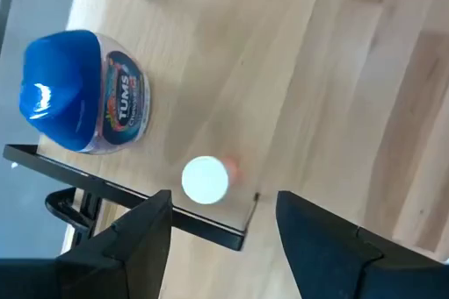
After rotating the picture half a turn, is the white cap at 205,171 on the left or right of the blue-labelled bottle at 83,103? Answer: left
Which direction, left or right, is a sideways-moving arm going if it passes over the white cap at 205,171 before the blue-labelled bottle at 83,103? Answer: left
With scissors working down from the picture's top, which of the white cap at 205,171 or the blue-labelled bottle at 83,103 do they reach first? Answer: the blue-labelled bottle
